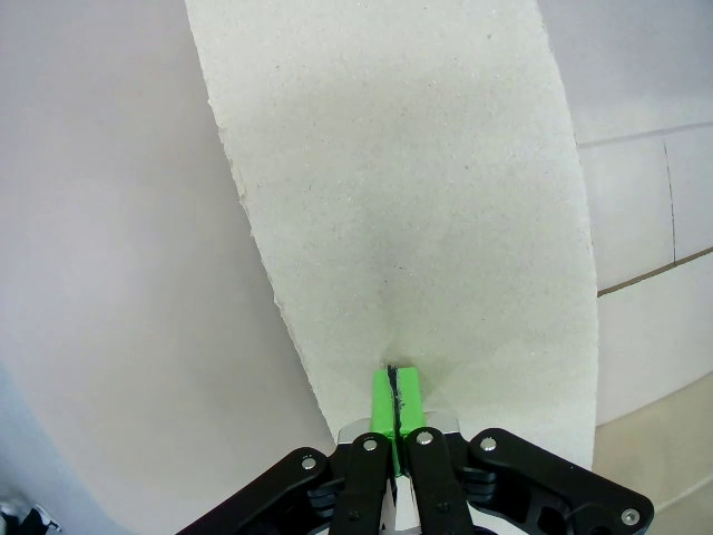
what is distance of point 254,76 to the camera
In metres, please. Return JSON. -> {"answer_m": 0.116}
Estimate how far from the lens point 507,418 is. In metres, please. Return JSON. -> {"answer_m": 0.149}
Which is at less depth: point 621,439 or point 569,341? Return JSON. -> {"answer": "point 569,341"}
Guess how far point 653,168 is from the lens. In metres, please. Return JSON. -> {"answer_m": 0.225}
Need depth of point 47,96 from the camera. In metres, please. Return JSON. -> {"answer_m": 0.182}
Report the depth value at point 384,105. In metres, please. Return JSON. -> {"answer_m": 0.116}
Estimate how far point 47,96 lies from point 621,439 in the physical scene. In metres, please. Return JSON. -> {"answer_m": 0.476}
Point 653,168 to point 569,341, how far (metres)? Return JSON. -> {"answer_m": 0.191}
